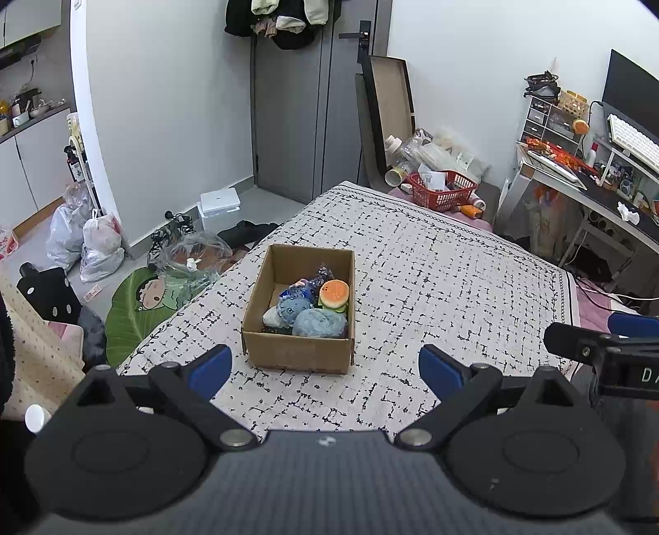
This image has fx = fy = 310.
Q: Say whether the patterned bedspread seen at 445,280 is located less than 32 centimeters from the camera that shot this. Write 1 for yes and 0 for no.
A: 0
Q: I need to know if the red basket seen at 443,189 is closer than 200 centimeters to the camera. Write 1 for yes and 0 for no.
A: 1
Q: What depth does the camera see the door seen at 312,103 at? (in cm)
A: 136.7
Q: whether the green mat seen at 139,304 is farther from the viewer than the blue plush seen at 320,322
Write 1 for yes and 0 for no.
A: 1
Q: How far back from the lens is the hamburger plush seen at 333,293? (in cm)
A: 49.1
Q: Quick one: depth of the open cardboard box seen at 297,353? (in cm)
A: 42.2
